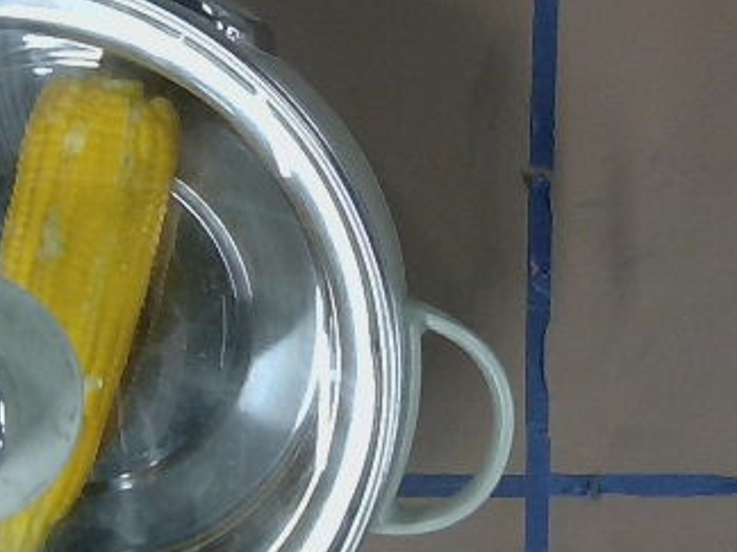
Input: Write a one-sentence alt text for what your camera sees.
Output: A yellow ear of corn seen through the clear lid of a pot with a pale green handle, on a brown surface marked with blue tape.
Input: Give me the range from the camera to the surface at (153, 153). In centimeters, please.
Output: The camera is 34.4 cm from the surface at (153, 153).
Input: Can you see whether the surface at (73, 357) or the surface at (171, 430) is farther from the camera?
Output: The farther one is the surface at (171, 430).
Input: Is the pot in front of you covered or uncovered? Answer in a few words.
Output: Covered with a lid
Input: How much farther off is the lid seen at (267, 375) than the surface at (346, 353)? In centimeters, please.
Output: About 8.8 cm further away.
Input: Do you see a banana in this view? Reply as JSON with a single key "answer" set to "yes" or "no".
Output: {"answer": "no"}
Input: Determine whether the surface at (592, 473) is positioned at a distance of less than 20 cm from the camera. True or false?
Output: False.
